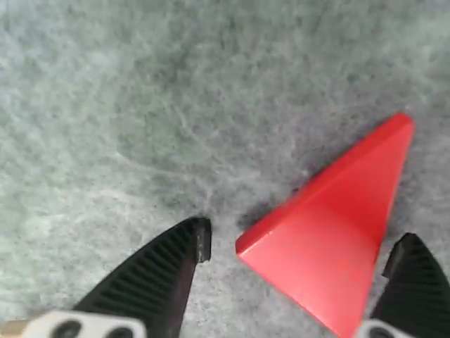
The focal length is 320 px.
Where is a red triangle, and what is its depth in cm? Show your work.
Pixel: (314, 248)
Edges: (288, 295), (411, 138)
Size in pixels = √((411 − 288)² + (295 − 138)²) = 199 px
True size ≈ 6.9 cm
Distance from the camera = focal length × true size / size in pixels = 320 × 6.9 / 199 = 11.1 cm
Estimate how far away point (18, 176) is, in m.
0.11
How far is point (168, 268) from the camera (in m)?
0.10
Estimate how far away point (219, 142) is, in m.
0.10
